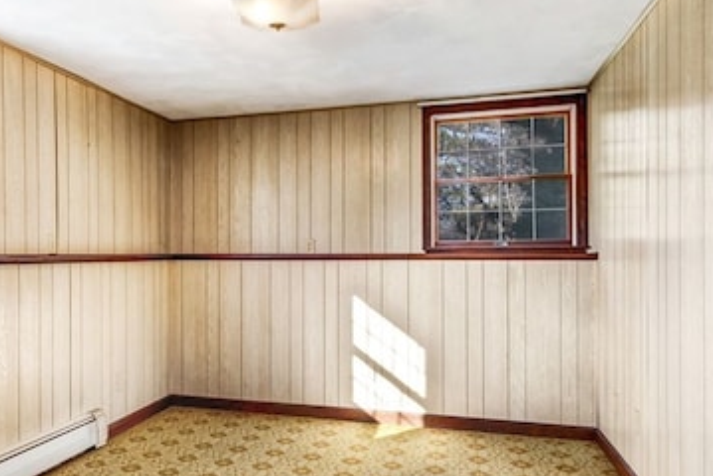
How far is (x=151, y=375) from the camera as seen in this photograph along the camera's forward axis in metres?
4.55

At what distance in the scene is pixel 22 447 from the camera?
119 inches

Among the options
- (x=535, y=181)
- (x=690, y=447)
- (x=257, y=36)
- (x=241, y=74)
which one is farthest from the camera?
(x=535, y=181)

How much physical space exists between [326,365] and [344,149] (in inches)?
69.7

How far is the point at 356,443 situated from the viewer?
4.00 m

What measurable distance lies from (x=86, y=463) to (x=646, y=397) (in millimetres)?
3245

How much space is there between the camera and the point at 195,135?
4.98 m

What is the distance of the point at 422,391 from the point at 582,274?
144 cm

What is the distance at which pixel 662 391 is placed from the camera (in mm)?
2926

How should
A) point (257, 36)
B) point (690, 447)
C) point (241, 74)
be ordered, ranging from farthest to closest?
point (241, 74) → point (257, 36) → point (690, 447)

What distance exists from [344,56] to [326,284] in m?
1.86

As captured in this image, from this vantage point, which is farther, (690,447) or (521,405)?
(521,405)

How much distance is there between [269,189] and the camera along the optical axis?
4833 mm

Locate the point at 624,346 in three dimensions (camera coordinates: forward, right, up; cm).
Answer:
(360, 154, -65)

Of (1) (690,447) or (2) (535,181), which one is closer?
(1) (690,447)

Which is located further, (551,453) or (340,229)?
(340,229)

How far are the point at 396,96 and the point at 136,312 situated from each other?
2.64 m

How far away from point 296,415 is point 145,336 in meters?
1.41

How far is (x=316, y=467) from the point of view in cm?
349

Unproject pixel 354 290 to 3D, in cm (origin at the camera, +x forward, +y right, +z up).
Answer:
(464, -4, -43)

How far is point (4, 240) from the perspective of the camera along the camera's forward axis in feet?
9.99

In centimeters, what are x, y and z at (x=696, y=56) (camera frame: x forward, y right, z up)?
(254, 132, 71)

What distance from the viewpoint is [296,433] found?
4175 millimetres
